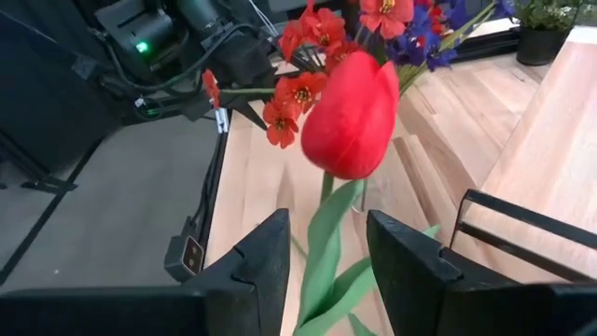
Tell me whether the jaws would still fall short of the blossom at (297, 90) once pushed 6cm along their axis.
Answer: Yes
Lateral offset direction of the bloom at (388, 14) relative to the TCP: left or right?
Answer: right
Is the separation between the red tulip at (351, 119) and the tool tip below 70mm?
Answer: Yes
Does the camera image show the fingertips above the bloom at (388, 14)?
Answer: No
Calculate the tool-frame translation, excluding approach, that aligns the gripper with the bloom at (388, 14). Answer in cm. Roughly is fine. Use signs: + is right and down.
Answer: [5, -8]
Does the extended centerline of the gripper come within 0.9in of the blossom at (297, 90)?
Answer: No
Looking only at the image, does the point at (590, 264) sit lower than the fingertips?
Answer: Yes
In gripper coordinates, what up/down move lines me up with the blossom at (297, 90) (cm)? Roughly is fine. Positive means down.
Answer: -3
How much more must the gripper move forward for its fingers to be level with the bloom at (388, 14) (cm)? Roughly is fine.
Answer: 13
